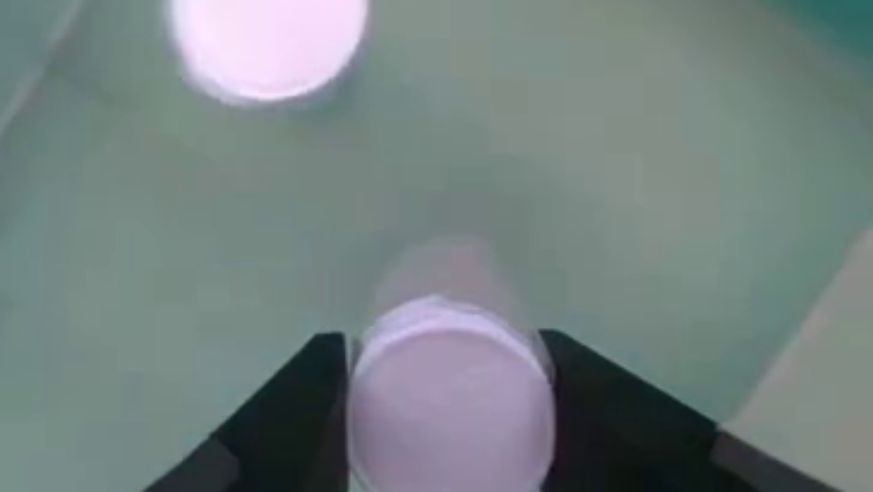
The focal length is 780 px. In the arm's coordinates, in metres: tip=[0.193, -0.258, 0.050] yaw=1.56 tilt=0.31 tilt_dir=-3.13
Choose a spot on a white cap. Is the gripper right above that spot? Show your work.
White cap: pixel (372, 438)
Spot straight below the gripper: (448, 374)
Gap right in the picture: about -0.011 m
Gap up in the picture: about -0.004 m
Picture right, in the arm's axes = (cos(yaw), sin(yaw)) = (cos(1.56), sin(1.56)) = (0.011, 1.000)
Picture up, in the arm's axes = (-sin(yaw), cos(yaw)) = (-1.000, 0.011)
Move = gap right * picture right + gap up * picture up = -0.011 * (0.011, 1.000) + (-0.004) * (-1.000, 0.011) = (0.004, -0.011) m
Goal = tip + move = (0.193, -0.258) + (0.004, -0.011) = (0.197, -0.269) m
Distance to move = sqrt(0.004^2 + (-0.011)^2) = 0.012 m
Lined up (within 0.02 m)? 0.012 < 0.02, so yes
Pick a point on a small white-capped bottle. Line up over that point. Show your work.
Small white-capped bottle: pixel (444, 406)
Spot straight below the gripper: (448, 374)
Gap right in the picture: about -0.002 m
Gap up in the picture: about 0.000 m
Picture right, in the arm's axes = (cos(yaw), sin(yaw)) = (cos(1.56), sin(1.56)) = (0.011, 1.000)
Picture up, in the arm's axes = (-sin(yaw), cos(yaw)) = (-1.000, 0.011)
Move = gap right * picture right + gap up * picture up = -0.002 * (0.011, 1.000) + 0.000 * (-1.000, 0.011) = (0.000, -0.002) m
Goal = tip + move = (0.193, -0.258) + (0.000, -0.002) = (0.193, -0.260) m
Distance to move = sqrt(0.000^2 + (-0.002)^2) = 0.002 m
Already lined up (within 0.02 m)? 0.002 < 0.02, so yes
